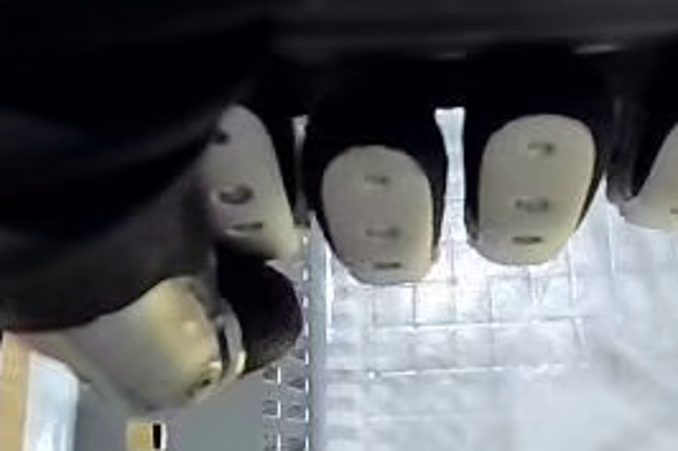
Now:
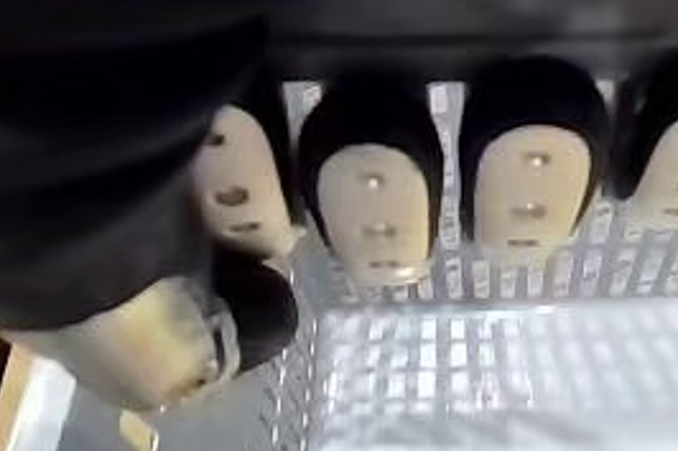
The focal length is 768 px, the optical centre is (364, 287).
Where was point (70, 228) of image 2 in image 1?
on the gripper
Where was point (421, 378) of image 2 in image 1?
hidden
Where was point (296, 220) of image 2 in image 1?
on the gripper
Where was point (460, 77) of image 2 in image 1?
on the gripper
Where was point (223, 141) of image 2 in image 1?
on the gripper
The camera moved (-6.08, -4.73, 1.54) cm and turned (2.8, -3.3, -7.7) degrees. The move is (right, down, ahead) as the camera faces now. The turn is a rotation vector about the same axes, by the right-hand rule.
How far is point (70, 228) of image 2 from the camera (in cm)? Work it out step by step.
In image 1: it moves with the camera, so can't triangulate
Estimated depth ≈ 6.3 cm
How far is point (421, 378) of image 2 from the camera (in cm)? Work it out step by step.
In image 1: hidden, so can't triangulate
Estimated depth ≈ 38.8 cm
